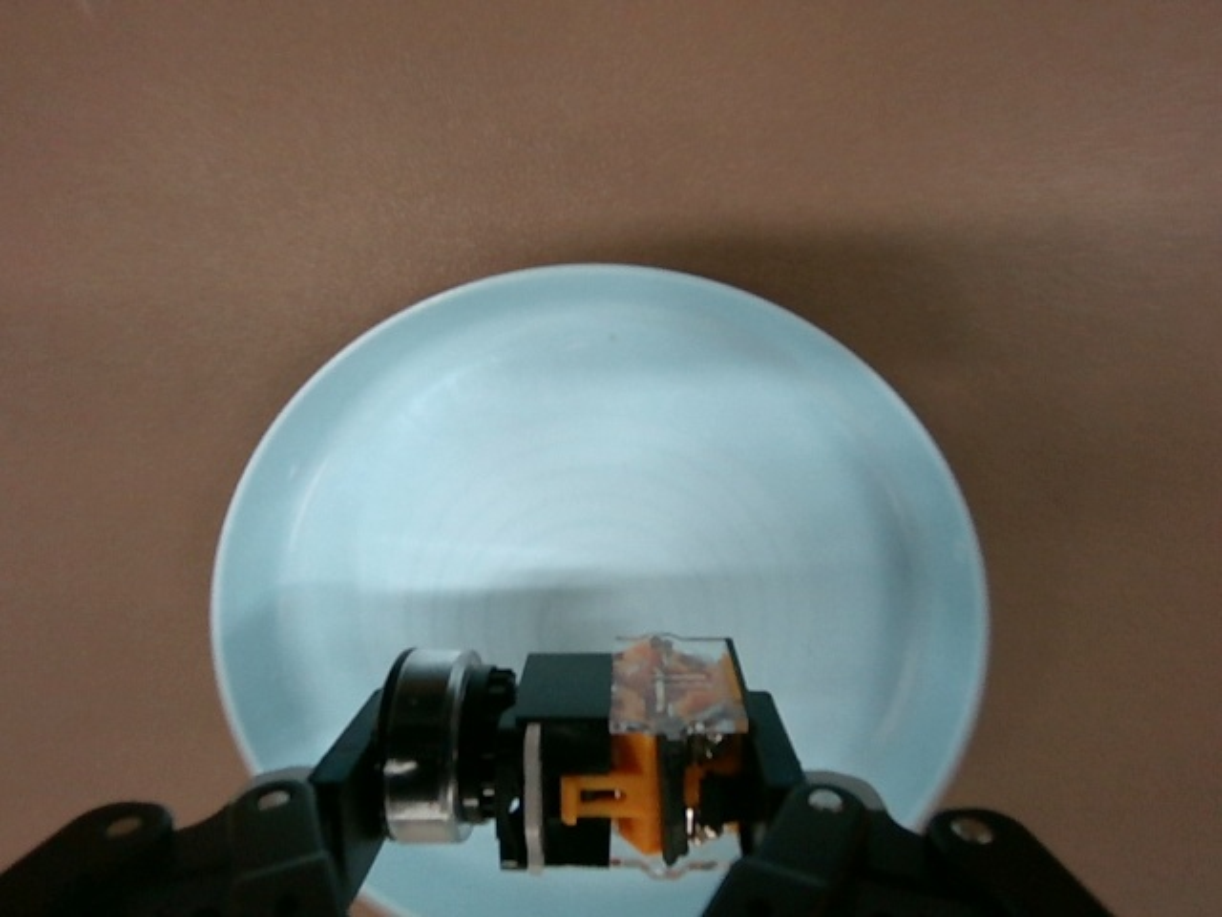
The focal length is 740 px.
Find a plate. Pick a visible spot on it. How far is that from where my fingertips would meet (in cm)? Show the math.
Where the fingertips would meet: pixel (570, 746), depth ≈ 16.4 cm
Plate: pixel (575, 457), depth ≈ 18.0 cm
Ahead = object depth − fingertip depth = 18.0 − 16.4 = 1.6 cm
Right of the fingertips ≈ 0.0 cm
Down from the fingertips ≈ -6.4 cm
Distance = √(ahead² + right² + down²) = √(1.6² + 0.0² + (-6.4)²) = 6.6 cm
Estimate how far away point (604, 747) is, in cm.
12.2
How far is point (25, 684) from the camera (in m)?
0.204
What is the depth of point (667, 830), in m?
0.121
